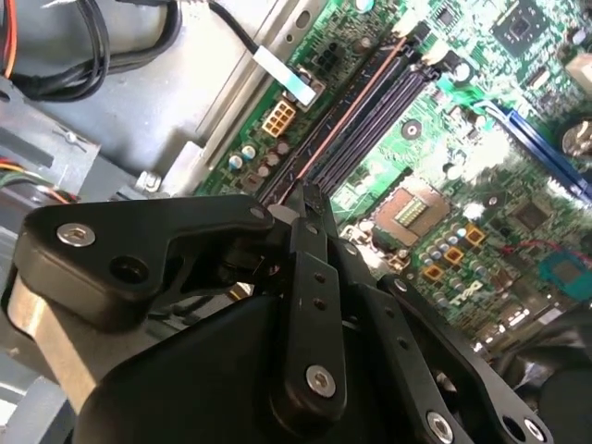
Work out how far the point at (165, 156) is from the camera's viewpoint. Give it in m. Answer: The depth is 0.237 metres.
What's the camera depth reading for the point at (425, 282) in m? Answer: Looks like 0.267 metres.
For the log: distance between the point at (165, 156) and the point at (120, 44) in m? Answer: Best guess: 0.068 metres.
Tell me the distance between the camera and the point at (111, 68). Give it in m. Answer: Roughly 0.202 metres.
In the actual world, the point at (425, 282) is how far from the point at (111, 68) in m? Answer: It comes to 0.246 metres.
